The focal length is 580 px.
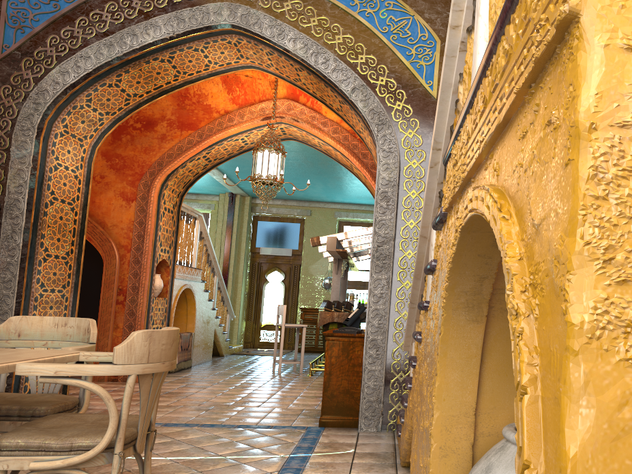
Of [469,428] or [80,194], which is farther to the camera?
[80,194]

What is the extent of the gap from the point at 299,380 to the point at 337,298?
220cm

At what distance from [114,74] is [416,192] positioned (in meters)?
3.64

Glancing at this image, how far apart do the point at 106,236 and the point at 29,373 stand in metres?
7.58

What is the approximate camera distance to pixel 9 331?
173 inches

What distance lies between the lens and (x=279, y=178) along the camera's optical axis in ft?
29.6

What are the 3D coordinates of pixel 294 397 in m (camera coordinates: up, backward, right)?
(-2.32, -8.57, -0.27)

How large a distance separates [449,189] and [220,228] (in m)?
16.0

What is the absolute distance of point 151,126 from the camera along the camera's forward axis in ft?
34.1

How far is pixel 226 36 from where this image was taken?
7.22 metres

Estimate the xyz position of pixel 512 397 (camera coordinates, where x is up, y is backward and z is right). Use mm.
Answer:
(-611, -2080, 742)

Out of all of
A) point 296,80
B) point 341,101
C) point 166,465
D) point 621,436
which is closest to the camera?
point 621,436

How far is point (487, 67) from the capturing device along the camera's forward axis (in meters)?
1.41

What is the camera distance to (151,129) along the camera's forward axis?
34.1 feet

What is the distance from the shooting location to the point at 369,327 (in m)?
6.33

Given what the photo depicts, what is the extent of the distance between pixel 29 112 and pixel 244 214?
10759 mm

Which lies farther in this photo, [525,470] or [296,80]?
[296,80]

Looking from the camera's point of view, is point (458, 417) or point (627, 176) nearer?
point (627, 176)

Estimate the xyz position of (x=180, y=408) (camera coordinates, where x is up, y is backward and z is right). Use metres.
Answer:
(-2.11, -7.55, -1.59)

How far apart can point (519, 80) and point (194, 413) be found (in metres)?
6.87

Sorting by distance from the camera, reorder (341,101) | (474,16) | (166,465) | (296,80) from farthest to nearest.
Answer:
(296,80) → (341,101) → (166,465) → (474,16)

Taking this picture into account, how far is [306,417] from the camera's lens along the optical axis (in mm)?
6993

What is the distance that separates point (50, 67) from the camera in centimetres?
716
